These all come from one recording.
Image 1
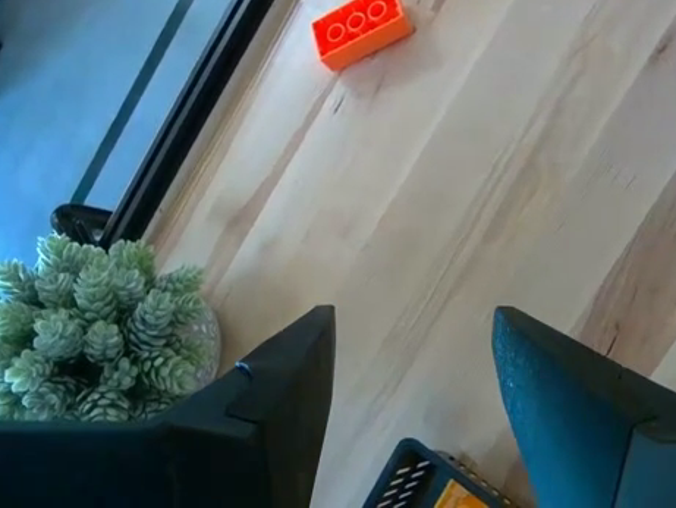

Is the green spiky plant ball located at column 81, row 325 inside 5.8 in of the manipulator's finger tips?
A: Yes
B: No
B
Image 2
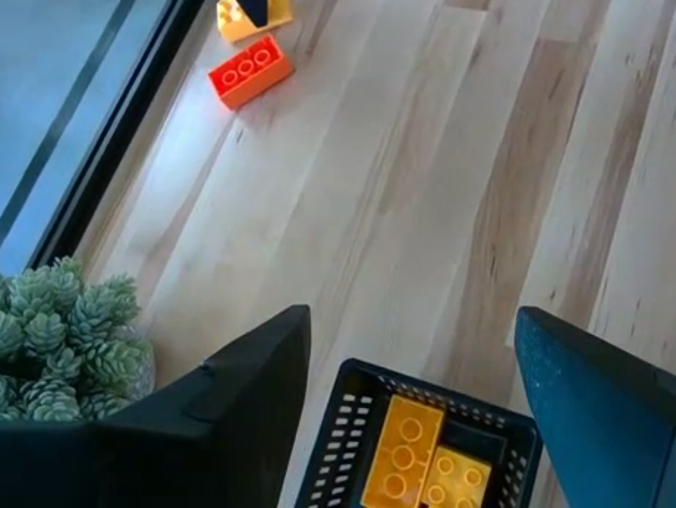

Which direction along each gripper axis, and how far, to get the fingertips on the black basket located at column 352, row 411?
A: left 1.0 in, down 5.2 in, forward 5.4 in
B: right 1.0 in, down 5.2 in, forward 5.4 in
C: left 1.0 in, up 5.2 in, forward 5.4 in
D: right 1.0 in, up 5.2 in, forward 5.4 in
A
